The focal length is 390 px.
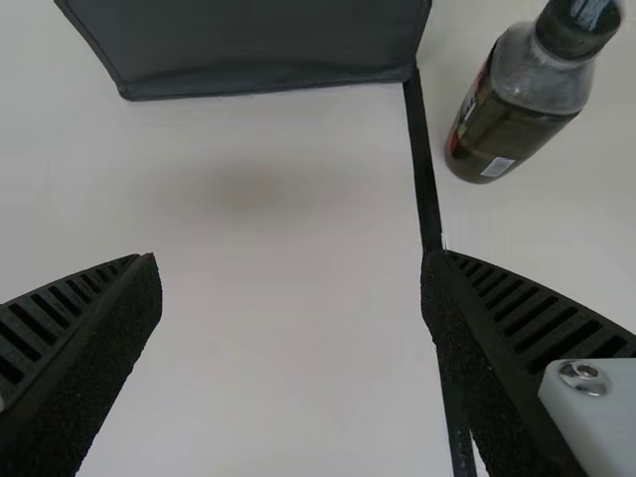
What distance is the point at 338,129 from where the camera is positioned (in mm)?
378

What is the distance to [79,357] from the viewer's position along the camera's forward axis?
0.074 meters

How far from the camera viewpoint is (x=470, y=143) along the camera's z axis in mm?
314

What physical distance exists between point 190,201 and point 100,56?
5.88 inches

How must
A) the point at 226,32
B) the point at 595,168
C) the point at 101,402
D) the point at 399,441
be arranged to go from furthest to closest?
the point at 595,168
the point at 226,32
the point at 399,441
the point at 101,402

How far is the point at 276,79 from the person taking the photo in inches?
14.85

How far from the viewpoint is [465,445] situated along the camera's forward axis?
11.55 inches

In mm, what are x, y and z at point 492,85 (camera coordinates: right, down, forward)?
(116, -102, 260)

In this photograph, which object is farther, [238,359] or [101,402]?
[238,359]

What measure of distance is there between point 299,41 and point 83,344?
12.65 inches

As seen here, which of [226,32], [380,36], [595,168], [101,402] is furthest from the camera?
[595,168]

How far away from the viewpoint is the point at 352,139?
0.374 m

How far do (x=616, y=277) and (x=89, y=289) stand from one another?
392 mm

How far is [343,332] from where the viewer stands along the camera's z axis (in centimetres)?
32.0

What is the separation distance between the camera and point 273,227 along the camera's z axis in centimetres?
34.8

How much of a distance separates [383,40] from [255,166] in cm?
16.0

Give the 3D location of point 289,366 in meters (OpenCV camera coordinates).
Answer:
(-0.023, 0.102, 0.312)

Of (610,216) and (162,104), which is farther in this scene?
(162,104)

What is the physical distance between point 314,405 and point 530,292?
0.250 meters

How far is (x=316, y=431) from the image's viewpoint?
297 mm

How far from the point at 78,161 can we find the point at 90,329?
35.7cm

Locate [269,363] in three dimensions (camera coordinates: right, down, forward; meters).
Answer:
(-0.039, 0.100, 0.313)
